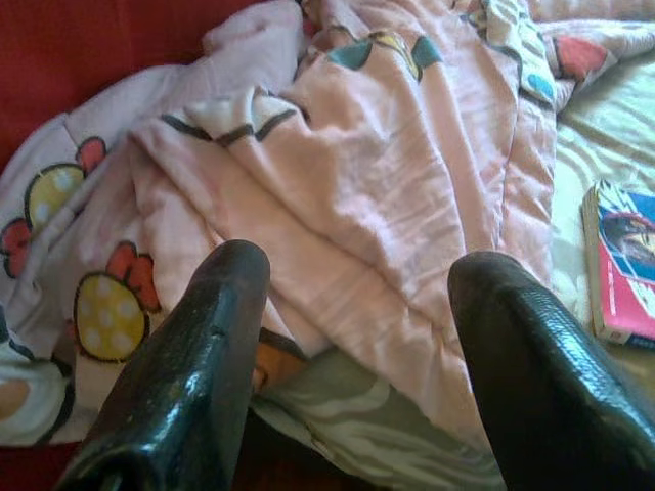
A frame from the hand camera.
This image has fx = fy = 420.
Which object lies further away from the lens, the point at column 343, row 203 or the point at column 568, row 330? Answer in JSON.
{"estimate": "point at column 343, row 203"}

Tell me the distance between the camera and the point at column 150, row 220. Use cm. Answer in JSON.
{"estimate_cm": 28.7}

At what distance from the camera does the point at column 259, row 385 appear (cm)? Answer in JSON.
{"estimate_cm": 26.5}

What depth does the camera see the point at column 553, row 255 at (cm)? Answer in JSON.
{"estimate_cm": 31.9}

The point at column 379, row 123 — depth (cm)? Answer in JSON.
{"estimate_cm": 29.3}

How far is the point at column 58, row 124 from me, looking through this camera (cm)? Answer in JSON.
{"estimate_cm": 33.6}

